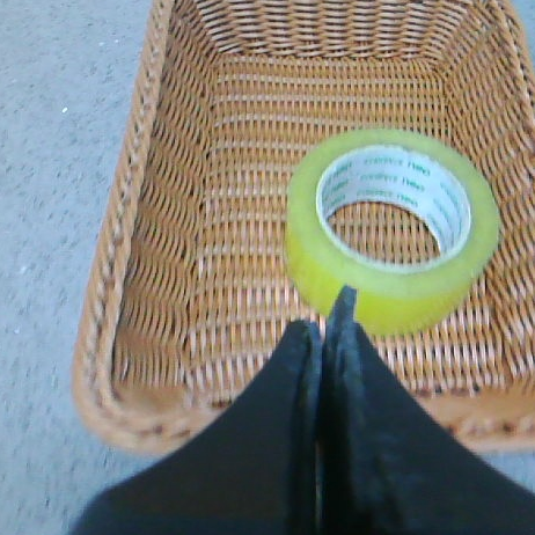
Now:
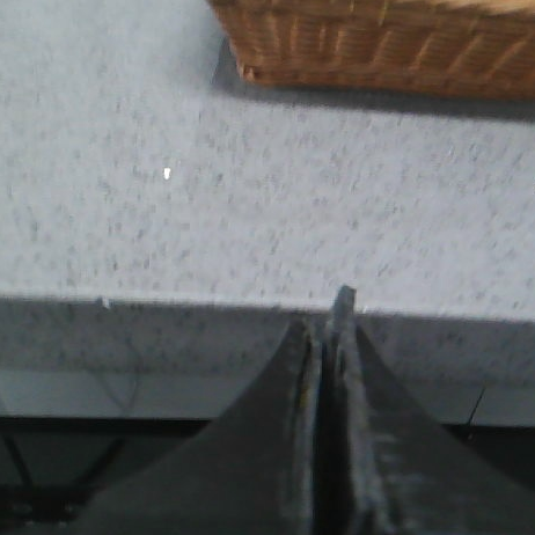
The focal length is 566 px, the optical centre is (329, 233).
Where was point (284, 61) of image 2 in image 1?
hidden
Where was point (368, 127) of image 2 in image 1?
hidden
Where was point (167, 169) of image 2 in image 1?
out of view
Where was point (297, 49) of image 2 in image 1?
hidden
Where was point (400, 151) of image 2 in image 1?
out of view
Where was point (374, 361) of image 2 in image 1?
on the gripper
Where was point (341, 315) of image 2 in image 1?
on the gripper
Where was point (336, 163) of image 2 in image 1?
out of view
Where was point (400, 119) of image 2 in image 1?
hidden
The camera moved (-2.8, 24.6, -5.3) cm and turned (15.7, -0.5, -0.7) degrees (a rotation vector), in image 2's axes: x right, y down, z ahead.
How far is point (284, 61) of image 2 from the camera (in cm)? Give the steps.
In image 1: hidden, so can't triangulate
Estimated depth ≈ 28.5 cm
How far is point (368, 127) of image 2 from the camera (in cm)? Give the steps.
In image 1: hidden, so can't triangulate
Estimated depth ≈ 27.7 cm
